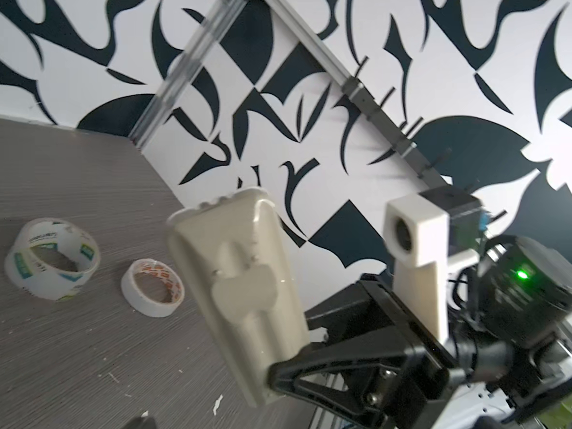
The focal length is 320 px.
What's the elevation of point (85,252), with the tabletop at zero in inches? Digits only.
1.2
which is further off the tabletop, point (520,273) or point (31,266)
point (520,273)
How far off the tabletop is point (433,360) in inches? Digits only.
13.2
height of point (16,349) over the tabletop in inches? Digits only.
0.0
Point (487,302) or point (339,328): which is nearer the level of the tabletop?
point (339,328)
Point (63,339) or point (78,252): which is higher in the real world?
point (78,252)
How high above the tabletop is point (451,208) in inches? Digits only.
15.6
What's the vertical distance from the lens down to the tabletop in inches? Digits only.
15.2
